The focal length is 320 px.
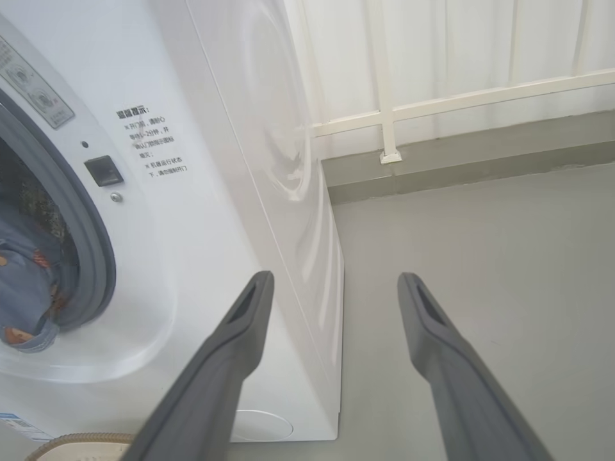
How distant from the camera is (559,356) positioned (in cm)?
45.8

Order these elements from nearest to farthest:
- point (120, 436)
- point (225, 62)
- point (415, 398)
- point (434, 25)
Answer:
point (225, 62), point (120, 436), point (415, 398), point (434, 25)

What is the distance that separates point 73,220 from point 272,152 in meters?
0.18

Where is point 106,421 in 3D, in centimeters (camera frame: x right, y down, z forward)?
(-29.3, 27.9, 45.9)

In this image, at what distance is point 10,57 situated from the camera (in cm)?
19.8

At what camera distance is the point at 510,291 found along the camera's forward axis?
0.58m

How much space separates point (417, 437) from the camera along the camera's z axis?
423mm

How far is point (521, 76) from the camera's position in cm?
88.0

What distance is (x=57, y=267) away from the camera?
0.33 m

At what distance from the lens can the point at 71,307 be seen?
1.136 feet

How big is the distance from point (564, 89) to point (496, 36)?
25.2cm

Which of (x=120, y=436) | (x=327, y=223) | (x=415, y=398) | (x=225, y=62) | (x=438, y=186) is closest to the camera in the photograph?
(x=225, y=62)

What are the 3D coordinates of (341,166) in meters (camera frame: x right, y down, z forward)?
(0.115, -0.216, 1.071)

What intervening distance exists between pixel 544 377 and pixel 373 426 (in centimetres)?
26.6

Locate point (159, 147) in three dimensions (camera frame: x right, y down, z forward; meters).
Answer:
(-0.095, -0.053, 0.204)

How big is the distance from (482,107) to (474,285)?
69.7 centimetres

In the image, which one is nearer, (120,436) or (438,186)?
(120,436)

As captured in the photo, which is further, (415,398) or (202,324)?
(415,398)

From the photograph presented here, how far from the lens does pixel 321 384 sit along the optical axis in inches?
15.16

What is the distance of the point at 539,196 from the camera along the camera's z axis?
2.670 ft

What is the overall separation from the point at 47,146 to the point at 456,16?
980 mm

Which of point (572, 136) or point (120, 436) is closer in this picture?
point (120, 436)

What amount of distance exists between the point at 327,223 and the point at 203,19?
0.42m
